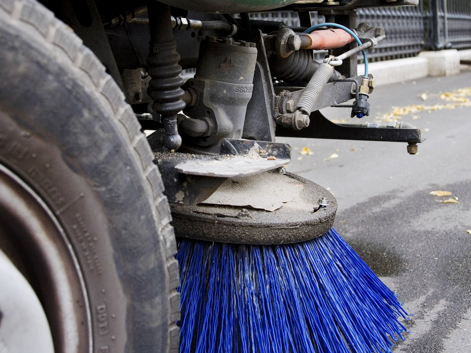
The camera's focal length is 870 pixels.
distance to the blue hydraulic hose @ (350, 33) minus distance to the brush head disc @ (259, 212) (meters) ... 0.50
distance to the spot at (246, 250) minus distance to the spot at (0, 64) (meters) ... 0.60
distance to the spot at (135, 52) minus distance to the spot at (131, 225) (meters) ... 0.78
line length the spot at (246, 250) to the brush head disc @ (259, 212) (meters) ... 0.08
